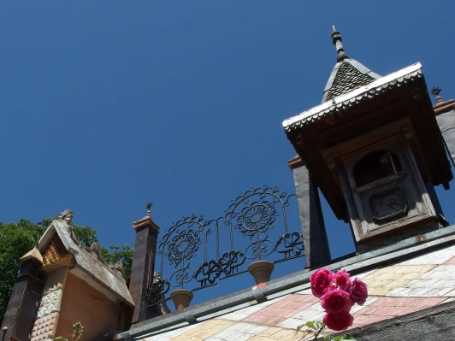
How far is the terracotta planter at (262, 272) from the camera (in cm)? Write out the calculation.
Opposite edges: (248, 269), (273, 269)
True size ≈ 30.3 cm
Size in the image = 273 − 248 = 25 px
Focal length ≈ 490 px
Distance from the camera = focal length × true size / size in the image = 490 × 30.3 / 25 = 593.9 cm
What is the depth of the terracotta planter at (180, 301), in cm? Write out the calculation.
Opposite edges: (170, 296), (193, 296)
True size ≈ 29.2 cm
Size in the image = 193 − 170 = 23 px
Distance from the camera = focal length × true size / size in the image = 490 × 29.2 / 23 = 622.1 cm
